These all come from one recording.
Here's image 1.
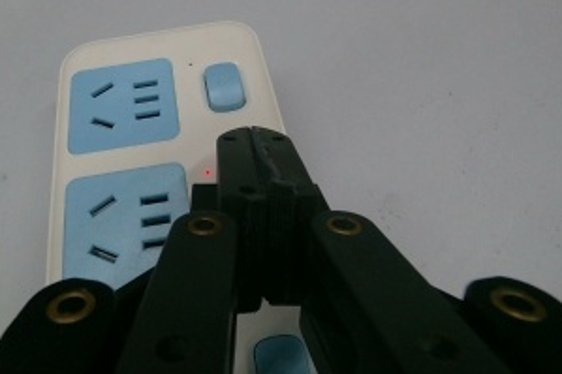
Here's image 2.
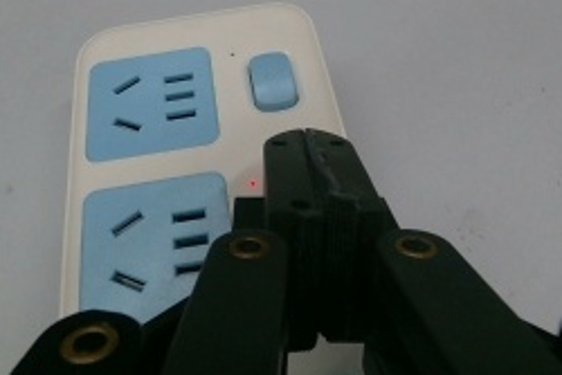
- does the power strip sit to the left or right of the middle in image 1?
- Left
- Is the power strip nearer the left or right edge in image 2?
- Left
